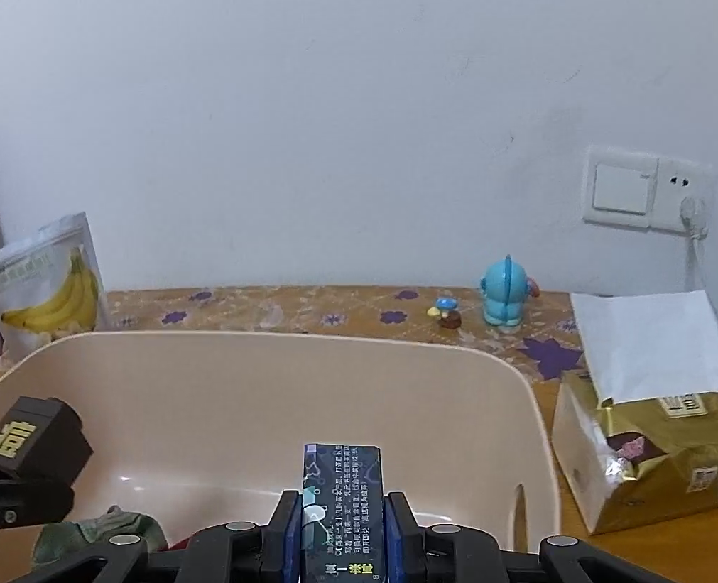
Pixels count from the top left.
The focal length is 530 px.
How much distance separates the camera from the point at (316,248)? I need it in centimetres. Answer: 63.2 centimetres
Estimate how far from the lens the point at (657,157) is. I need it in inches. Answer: 21.0 inches
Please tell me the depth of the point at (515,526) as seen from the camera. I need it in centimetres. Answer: 22.3 centimetres
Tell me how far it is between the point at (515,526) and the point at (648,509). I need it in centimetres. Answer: 12.3 centimetres
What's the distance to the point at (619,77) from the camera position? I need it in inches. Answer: 19.9 inches
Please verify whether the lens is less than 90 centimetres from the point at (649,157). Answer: Yep
